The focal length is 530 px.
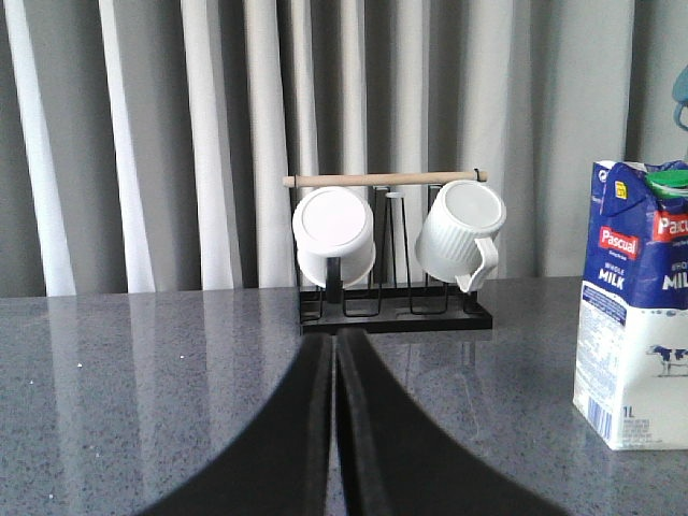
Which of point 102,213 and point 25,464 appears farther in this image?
point 102,213

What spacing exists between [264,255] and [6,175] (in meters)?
0.38

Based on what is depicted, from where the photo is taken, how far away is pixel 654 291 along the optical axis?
35.3cm

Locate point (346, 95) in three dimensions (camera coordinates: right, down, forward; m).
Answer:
(0.003, -0.188, 0.714)

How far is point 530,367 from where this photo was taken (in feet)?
1.71

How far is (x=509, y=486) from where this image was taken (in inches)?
2.50

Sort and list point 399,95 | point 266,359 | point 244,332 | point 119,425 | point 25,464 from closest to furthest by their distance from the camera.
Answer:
1. point 25,464
2. point 119,425
3. point 266,359
4. point 244,332
5. point 399,95

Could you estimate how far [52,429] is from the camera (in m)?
0.43

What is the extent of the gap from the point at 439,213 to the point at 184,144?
396 millimetres

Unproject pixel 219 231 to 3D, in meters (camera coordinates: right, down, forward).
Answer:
(-0.177, -0.004, 0.747)

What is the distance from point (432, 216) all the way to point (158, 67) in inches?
16.89

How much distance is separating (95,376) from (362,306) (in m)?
0.32

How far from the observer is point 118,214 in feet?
2.56

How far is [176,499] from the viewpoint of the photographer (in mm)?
61

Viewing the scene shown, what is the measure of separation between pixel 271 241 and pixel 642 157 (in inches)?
22.78

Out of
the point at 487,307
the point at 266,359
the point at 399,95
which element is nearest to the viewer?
the point at 266,359

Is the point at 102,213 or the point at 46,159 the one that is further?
the point at 102,213

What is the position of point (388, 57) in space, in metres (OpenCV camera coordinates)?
(0.062, -0.249, 0.745)

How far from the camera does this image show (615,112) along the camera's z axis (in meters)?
0.77

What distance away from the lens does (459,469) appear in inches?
2.61

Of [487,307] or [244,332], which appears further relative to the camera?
[487,307]

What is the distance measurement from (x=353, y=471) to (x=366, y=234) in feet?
1.55

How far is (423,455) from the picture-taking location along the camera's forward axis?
0.227ft
